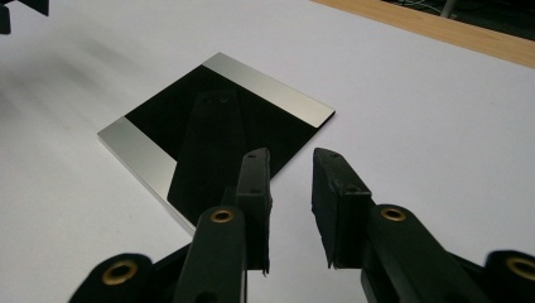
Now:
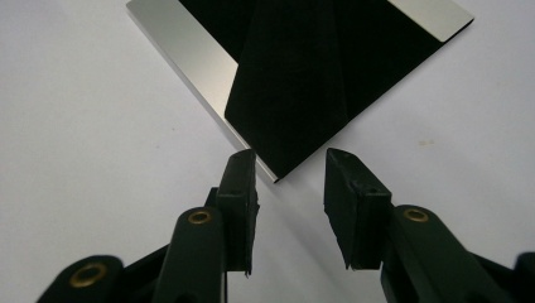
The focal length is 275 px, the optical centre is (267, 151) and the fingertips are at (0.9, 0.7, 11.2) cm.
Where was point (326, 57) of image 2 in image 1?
[239, 148]
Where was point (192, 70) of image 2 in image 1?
[144, 170]
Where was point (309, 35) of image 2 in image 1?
[226, 136]
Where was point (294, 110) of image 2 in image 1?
[218, 187]
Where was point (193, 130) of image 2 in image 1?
[145, 214]
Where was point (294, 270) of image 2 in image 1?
out of view
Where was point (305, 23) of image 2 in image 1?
[223, 128]
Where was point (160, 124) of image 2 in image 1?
[120, 214]
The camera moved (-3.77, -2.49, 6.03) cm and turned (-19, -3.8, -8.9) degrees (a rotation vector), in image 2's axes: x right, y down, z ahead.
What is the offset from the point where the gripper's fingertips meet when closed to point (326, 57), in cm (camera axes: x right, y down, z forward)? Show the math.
Same point in image 1: (239, 148)
Lens distortion: small
Corrected for the turn = (239, 148) rotated by (19, 3.8, 8.9) degrees = (264, 50)
Shift in x = 264 - 326 = -62 px
Pixels from centre = 264 - 267 = -3 px
Depth = (focal length * move right - pixels from centre * move ahead) / shift = (275 * (-3.77) - (-3) * 6.03) / (-62) = (-1036.75 - (-18.09)) / (-62) = -1018.66 / (-62) = 16.4 cm
Right of the camera = (x - centre x) * depth / focal length = (326 - 267) * 16.4 / 275 = 3.5 cm
Down from the camera = (y - centre y) * depth / focal length = (57 - 151) * 16.4 / 275 = -5.6 cm
From the fingertips = (right, down, depth) - fingertips = (3.5, -5.6, 16.4) - (0.9, 0.7, 11.2) = (2.6, -6.3, 5.2) cm
Is that point where the fingertips would close? no
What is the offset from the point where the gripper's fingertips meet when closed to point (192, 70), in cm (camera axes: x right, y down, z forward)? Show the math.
Same point in image 1: (144, 170)
Lens distortion: small
Corrected for the turn = (144, 170) rotated by (19, 3.8, 8.9) degrees = (166, 60)
Shift in x = 166 - 192 = -26 px
Pixels from centre = 166 - 267 = -101 px
Depth = (focal length * move right - pixels from centre * move ahead) / shift = (275 * (-3.77) - (-101) * 6.03) / (-26) = (-1036.75 - (-609.03)) / (-26) = -427.72 / (-26) = 16.5 cm
Right of the camera = (x - centre x) * depth / focal length = (192 - 267) * 16.5 / 275 = -4.5 cm
Down from the camera = (y - centre y) * depth / focal length = (70 - 151) * 16.5 / 275 = -4.9 cm
From the fingertips = (right, down, depth) - fingertips = (-4.5, -4.9, 16.5) - (0.9, 0.7, 11.2) = (-5.4, -5.6, 5.3) cm
Is that point where the fingertips would close? no
